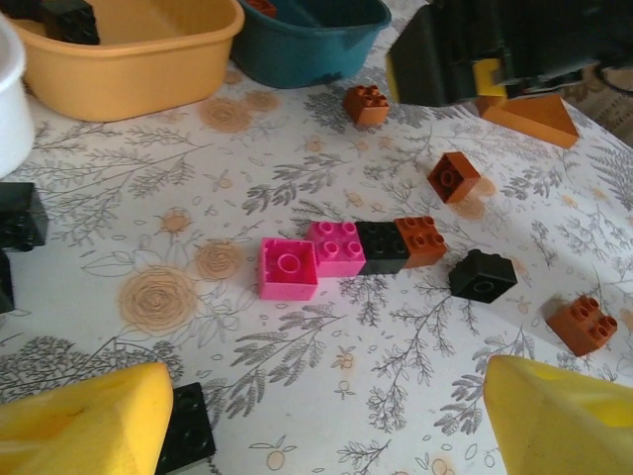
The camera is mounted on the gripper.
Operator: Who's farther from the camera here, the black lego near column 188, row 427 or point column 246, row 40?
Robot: Of the black lego near column 188, row 427 and point column 246, row 40, the more distant from the viewpoint is point column 246, row 40.
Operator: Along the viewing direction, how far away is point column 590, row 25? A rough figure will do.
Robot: In this image, the depth of point column 590, row 25 is roughly 8 inches.
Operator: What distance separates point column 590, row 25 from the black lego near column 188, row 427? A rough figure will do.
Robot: The actual distance between point column 590, row 25 and the black lego near column 188, row 427 is close to 11 inches.
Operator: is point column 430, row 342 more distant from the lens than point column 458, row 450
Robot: Yes.
